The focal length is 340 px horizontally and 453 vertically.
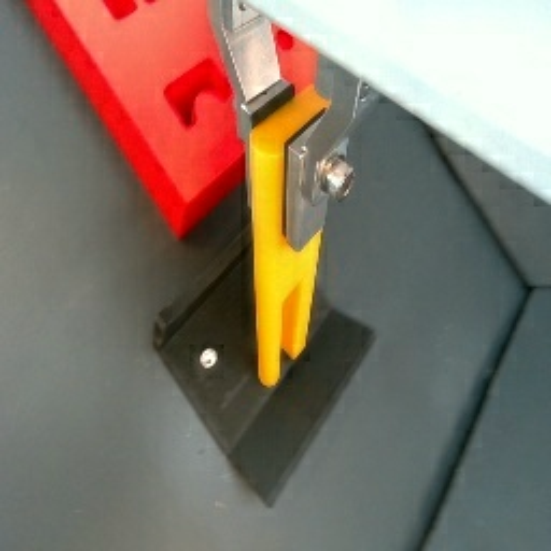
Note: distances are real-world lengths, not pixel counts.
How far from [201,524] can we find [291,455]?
0.07 meters

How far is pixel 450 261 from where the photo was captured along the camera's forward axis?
1.131 feet

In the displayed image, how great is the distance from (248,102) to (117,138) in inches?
6.51

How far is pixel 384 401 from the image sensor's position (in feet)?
0.93

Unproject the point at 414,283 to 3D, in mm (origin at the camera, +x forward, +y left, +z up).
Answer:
(322, -140, -6)

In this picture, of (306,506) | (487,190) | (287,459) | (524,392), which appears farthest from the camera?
(487,190)

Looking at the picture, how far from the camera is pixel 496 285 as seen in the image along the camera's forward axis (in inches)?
14.19

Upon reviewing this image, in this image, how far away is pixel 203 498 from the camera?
221mm

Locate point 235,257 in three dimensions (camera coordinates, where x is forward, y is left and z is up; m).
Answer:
(0.204, 0.020, 0.008)

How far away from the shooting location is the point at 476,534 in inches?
10.02

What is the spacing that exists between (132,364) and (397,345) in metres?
0.22

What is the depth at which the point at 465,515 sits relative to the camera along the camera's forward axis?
10.35 inches

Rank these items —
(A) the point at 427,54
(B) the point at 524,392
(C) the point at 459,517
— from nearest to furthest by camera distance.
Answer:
(A) the point at 427,54 < (C) the point at 459,517 < (B) the point at 524,392

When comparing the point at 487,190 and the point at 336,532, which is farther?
the point at 487,190

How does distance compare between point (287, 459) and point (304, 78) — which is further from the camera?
point (304, 78)

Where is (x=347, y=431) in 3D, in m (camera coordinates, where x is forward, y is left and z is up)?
(0.266, -0.062, -0.093)

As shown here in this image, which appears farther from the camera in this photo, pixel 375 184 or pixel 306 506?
pixel 375 184

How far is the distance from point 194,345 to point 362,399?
0.14m

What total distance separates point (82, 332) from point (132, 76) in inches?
5.07

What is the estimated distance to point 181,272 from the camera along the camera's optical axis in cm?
24.9

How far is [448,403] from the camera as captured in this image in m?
0.31

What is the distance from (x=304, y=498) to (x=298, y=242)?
0.559 feet

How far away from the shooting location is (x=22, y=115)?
0.23 metres
